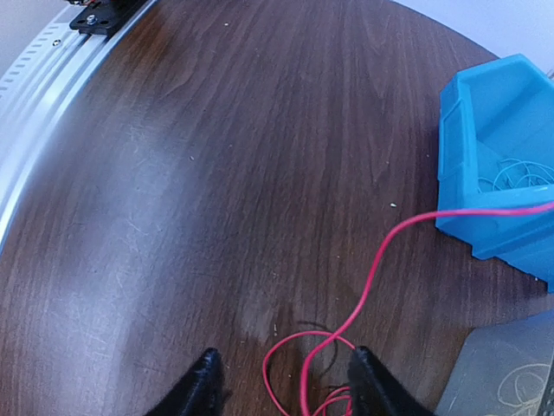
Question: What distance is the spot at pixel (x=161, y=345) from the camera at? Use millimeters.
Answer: 156

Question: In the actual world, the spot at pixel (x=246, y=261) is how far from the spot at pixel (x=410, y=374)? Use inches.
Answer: 5.7

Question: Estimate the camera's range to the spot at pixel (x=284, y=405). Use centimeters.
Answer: 15.5

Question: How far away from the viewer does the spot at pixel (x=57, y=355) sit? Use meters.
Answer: 0.137

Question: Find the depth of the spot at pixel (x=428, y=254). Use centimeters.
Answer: 21.1

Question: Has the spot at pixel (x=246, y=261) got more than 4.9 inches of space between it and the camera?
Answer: yes

